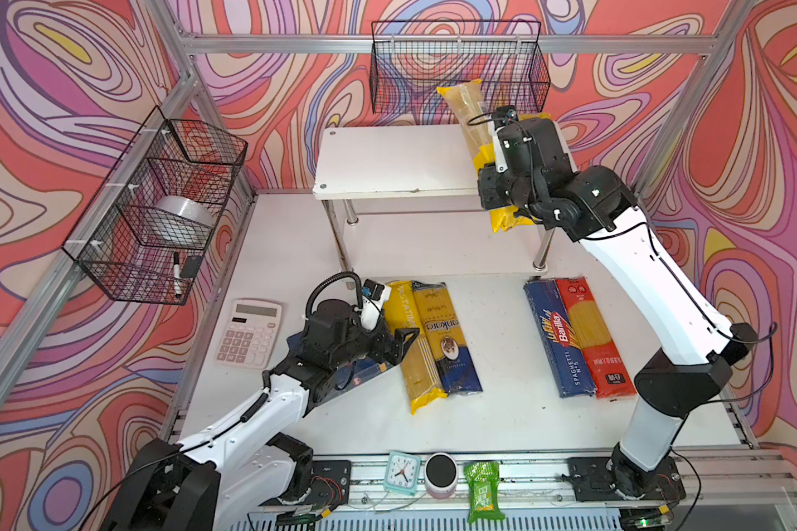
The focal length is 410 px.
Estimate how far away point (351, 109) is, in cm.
106.7
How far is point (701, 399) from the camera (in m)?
0.44
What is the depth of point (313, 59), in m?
0.98
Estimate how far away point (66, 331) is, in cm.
63.1
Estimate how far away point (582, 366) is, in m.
0.86
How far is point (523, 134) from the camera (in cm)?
48.8
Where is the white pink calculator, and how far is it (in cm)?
(248, 341), 90.4 cm
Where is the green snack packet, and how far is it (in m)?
(484, 478), 0.743 m
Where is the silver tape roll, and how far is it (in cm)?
(176, 205), 75.2 cm
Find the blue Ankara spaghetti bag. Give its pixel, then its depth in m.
(456, 374), 0.861 m
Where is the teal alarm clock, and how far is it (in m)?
(402, 469), 0.743 m
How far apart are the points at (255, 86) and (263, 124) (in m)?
0.12
